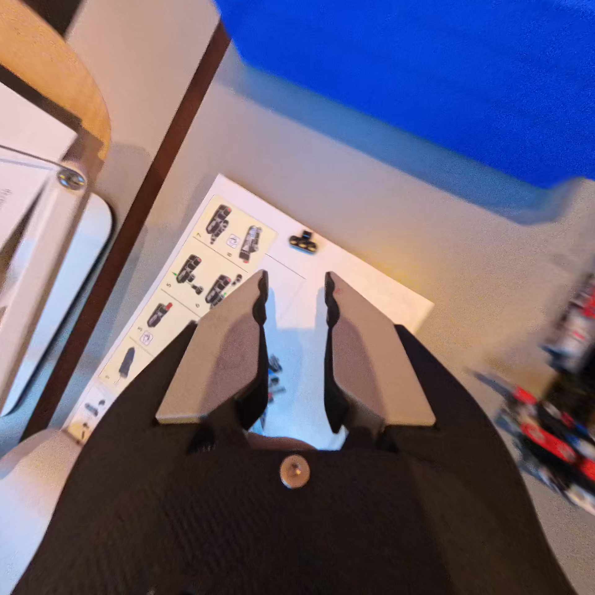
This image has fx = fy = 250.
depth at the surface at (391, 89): 165 mm
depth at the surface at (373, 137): 197 mm
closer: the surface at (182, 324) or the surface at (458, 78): the surface at (458, 78)
